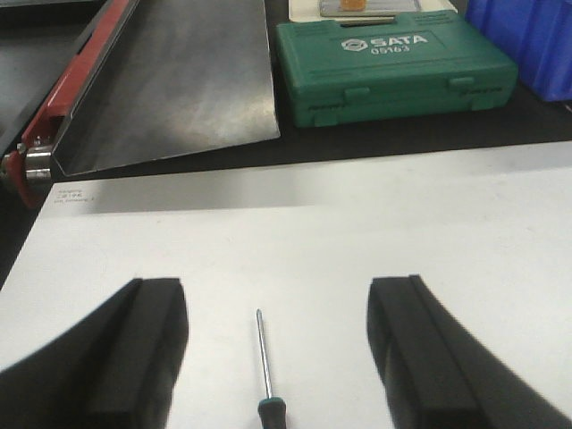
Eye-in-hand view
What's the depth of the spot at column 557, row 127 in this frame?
69.2 cm
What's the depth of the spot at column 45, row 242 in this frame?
57.8 cm
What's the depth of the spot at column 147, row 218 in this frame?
60.4 cm
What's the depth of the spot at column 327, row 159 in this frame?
68.4 cm
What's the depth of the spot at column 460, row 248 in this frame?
53.8 cm
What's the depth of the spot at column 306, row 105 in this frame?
65.4 cm
